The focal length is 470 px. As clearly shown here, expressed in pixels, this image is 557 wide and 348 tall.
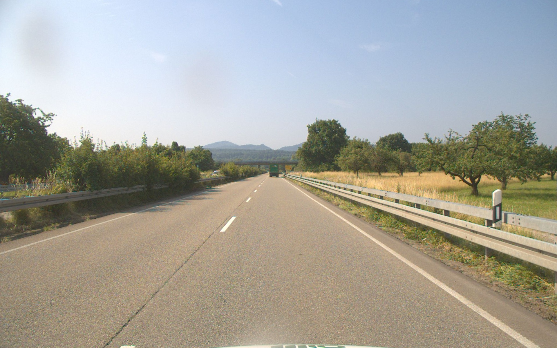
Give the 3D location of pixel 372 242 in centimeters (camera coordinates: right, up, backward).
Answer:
(198, -150, -1039)

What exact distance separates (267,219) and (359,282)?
333 inches

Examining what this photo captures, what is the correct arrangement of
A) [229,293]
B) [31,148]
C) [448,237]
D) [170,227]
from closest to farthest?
[229,293], [448,237], [170,227], [31,148]

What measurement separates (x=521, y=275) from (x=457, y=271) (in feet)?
3.13

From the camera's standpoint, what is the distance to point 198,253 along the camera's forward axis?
882 cm

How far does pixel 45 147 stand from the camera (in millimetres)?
53672

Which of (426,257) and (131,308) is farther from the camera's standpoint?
(426,257)

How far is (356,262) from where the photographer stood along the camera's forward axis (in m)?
8.14

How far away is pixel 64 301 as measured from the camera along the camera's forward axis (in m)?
5.44

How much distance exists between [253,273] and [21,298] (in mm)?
3073

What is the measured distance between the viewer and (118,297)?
5676 mm

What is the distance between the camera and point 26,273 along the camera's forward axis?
22.6ft

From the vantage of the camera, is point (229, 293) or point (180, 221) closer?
point (229, 293)

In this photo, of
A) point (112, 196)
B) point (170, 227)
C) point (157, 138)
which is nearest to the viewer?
point (170, 227)

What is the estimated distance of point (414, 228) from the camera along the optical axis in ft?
38.6

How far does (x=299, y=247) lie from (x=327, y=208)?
10412mm

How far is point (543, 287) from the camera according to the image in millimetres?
6334

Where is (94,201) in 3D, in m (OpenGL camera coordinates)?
(-7.22, -1.12, -17.91)

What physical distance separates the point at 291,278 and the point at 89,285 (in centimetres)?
276

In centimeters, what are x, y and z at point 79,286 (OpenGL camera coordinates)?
(-270, -145, -621)

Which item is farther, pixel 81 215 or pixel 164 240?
pixel 81 215

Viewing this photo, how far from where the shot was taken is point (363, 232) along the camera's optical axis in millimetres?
12083

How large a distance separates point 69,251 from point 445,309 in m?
6.80
